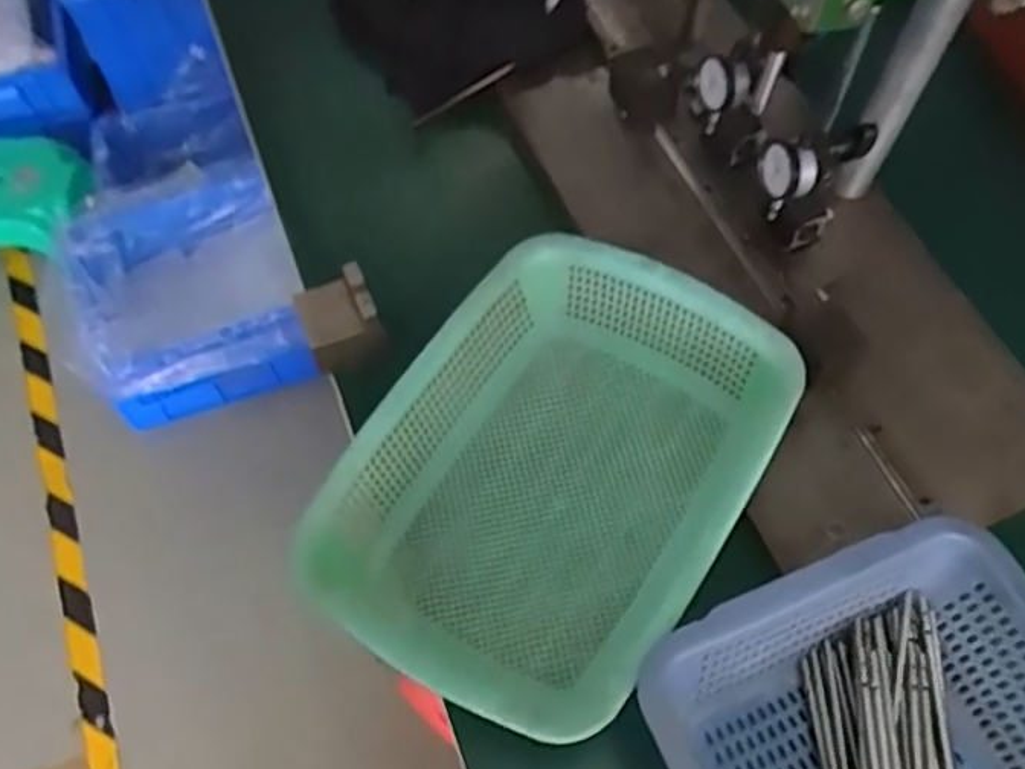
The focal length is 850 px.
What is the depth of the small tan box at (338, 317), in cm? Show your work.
Opposite edges: (324, 284), (358, 365)
Actual size ≈ 6.4 cm
Size in pixels = √((358 - 324)² + (365 - 284)²) = 88 px
Distance from the camera = focal length × actual size / size in pixels = 850 × 6.4 / 88 = 61.8 cm
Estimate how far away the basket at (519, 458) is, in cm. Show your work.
Opposite edges: (680, 271), (413, 680)
Actual size ≈ 31.6 cm
Size in pixels = √((680 - 413)² + (680 - 271)²) = 488 px
Distance from the camera = focal length × actual size / size in pixels = 850 × 31.6 / 488 = 55.0 cm
